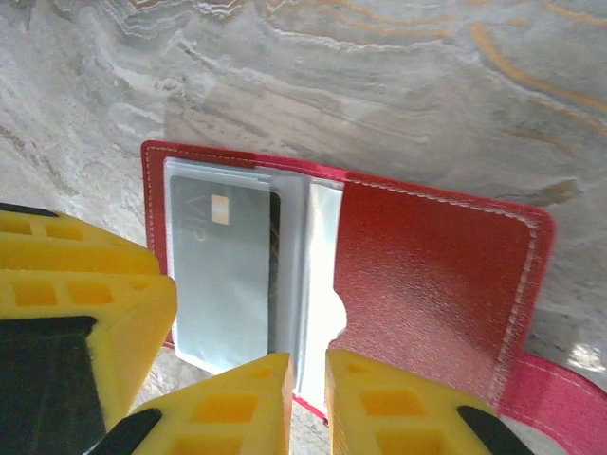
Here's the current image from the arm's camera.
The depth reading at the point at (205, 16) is 0.140 metres.
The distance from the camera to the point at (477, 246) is 0.107 metres.
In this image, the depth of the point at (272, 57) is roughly 0.131 metres.
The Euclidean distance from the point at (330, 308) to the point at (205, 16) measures 0.120 metres.
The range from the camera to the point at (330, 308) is 0.137 metres.
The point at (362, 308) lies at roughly 0.130 metres from the camera.
